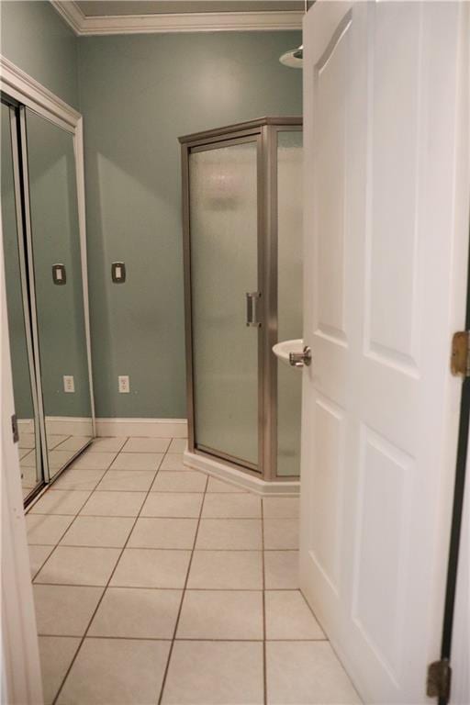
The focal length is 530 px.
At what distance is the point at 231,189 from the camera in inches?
108

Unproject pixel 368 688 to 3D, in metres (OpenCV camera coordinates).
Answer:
(0.36, 0.91, 1.44)

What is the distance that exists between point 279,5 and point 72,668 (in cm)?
346

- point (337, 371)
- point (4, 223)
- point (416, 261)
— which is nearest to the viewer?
point (416, 261)

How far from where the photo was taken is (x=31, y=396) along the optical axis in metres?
2.75

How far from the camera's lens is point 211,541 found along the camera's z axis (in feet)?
7.65

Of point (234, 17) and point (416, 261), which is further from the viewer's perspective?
point (234, 17)

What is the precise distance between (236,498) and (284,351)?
0.95m

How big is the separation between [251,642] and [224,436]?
1.38m

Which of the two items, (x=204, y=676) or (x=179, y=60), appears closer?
(x=204, y=676)

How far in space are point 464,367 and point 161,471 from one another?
2.37 metres

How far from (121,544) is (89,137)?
250 centimetres

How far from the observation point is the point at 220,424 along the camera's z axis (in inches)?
119

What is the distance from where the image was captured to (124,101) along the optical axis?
3354 mm

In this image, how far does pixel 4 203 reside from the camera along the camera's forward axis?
8.15 feet

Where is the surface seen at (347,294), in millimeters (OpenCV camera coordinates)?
(305, -158, 1434)

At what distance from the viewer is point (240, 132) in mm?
2617

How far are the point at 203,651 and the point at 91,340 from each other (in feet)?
7.68

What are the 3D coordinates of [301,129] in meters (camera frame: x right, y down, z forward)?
(0.32, -1.06, 2.51)

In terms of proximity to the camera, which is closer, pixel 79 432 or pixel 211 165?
pixel 211 165

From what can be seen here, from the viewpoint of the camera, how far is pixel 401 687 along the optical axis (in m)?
1.26

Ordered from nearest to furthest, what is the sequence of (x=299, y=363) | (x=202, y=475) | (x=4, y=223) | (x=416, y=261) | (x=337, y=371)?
(x=416, y=261)
(x=337, y=371)
(x=299, y=363)
(x=4, y=223)
(x=202, y=475)

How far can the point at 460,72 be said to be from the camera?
3.09 ft
